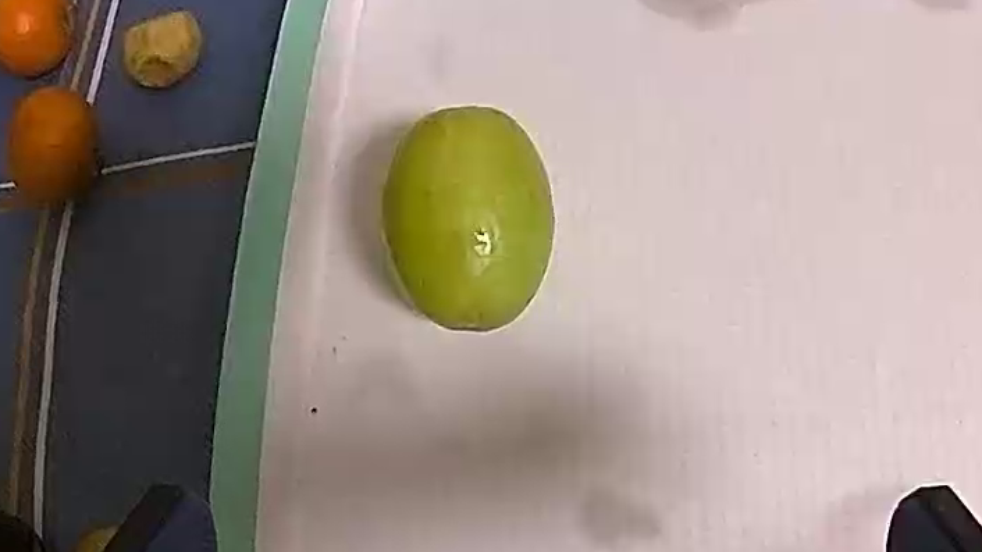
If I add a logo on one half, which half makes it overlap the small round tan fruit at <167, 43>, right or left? Left
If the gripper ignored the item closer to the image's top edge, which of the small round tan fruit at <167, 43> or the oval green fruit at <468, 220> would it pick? The oval green fruit
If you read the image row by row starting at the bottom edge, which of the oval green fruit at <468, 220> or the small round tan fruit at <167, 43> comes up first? The oval green fruit
